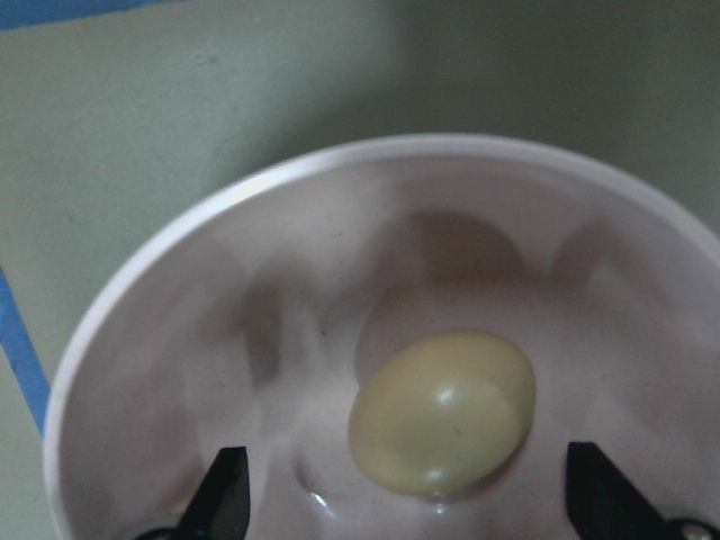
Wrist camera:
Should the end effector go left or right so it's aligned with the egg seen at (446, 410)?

right

